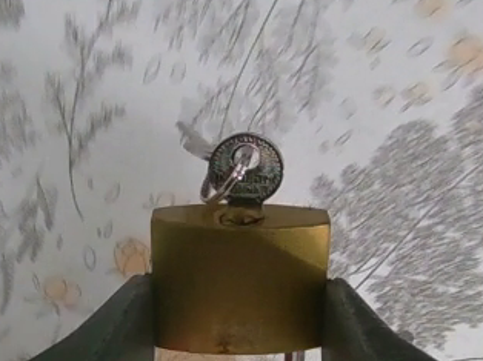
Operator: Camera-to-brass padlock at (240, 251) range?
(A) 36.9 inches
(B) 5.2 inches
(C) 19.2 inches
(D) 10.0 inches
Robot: (B)
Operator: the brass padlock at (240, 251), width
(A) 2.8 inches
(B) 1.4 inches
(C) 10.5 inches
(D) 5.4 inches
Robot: (B)
